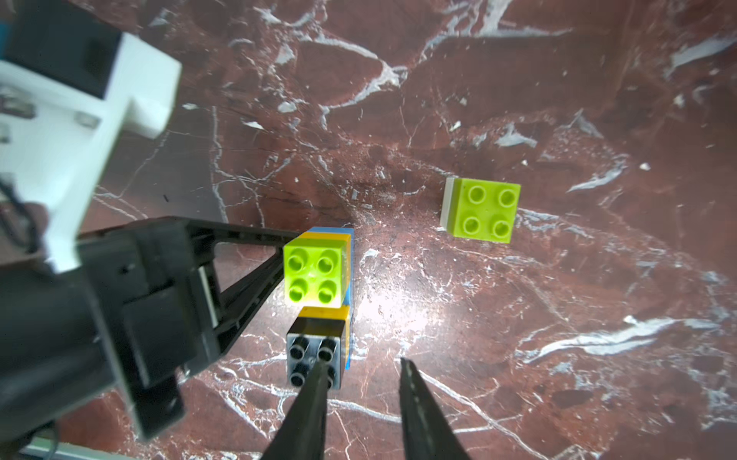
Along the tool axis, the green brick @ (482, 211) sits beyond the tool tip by 2.8 inches.
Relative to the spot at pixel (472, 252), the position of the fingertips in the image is lower.
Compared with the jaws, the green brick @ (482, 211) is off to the right.
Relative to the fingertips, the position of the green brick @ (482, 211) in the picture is higher.
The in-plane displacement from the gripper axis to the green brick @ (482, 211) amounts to 2.6 inches right and 1.2 inches up.
